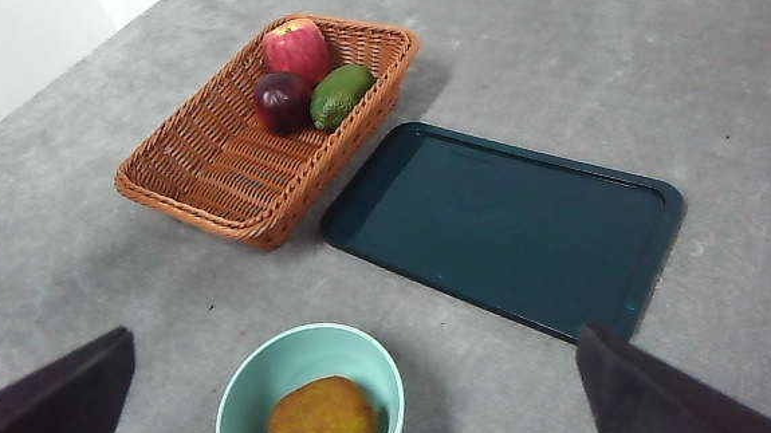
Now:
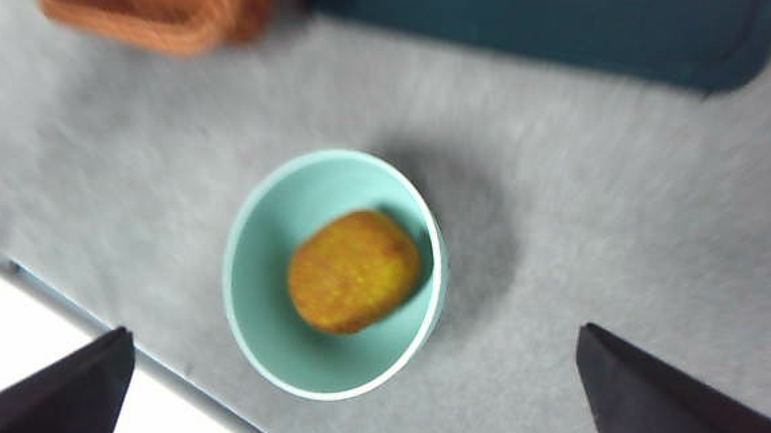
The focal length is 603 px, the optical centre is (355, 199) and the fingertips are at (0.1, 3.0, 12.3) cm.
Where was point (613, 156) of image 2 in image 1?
[527, 380]
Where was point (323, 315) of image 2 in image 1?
out of view
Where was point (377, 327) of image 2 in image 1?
out of view
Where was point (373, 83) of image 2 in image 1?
[360, 297]
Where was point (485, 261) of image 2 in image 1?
out of view
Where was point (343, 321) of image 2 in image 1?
out of view
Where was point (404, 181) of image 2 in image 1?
[384, 353]
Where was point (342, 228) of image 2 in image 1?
[325, 384]
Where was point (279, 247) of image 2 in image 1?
[262, 398]
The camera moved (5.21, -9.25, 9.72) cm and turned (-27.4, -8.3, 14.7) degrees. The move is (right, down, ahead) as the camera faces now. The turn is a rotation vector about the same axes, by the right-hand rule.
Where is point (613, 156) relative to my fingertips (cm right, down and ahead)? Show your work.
Match in image 1: (527, 380)
Lens distortion: small
Without the rotation = (527, 380) rotated by (27.4, 8.3, -14.7) degrees = (630, 25)
Disparity in y = 25 − 156 = -131 px
Pixels from centre = 25 − 199 = -174 px
Depth = (focal length × move down − pixels from centre × move ahead) ÷ disparity = (603 × (-9.25) − (-174) × 9.72) ÷ (-131) = (-5577.75 − (-1691.28)) ÷ (-131) = -3886.47 ÷ (-131) = 29.7 cm
Right of the camera = (x − centre x) × depth ÷ focal length = (613 − 355) × 29.7 ÷ 603 = 12.7 cm
Down from the camera = (y − centre y) × depth ÷ focal length = (156 − 199) × 29.7 ÷ 603 = -2.1 cm
From the fingertips = (right, down, depth) − fingertips = (12.7, -2.1, 29.7) − (0.1, 3.0, 12.3) = (12.6, -5.1, 17.4) cm
Would closing now pinch that exact spot? no
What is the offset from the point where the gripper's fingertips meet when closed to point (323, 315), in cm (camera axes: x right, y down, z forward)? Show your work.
Match in image 1: out of view, so can't triangulate
Depth ≈ 30.5 cm
Right of the camera = (x − centre x) × depth ÷ focal length = (323 − 355) × 30.5 ÷ 603 = -1.6 cm
Down from the camera = (y − centre y) × depth ÷ focal length = (315 − 199) × 30.5 ÷ 603 = 5.9 cm
From the fingertips = (right, down, depth) − fingertips = (-1.6, 5.9, 30.5) − (0.1, 3.0, 12.3) = (-1.7, 2.9, 18.2) cm
Would closing now pinch that exact spot? no
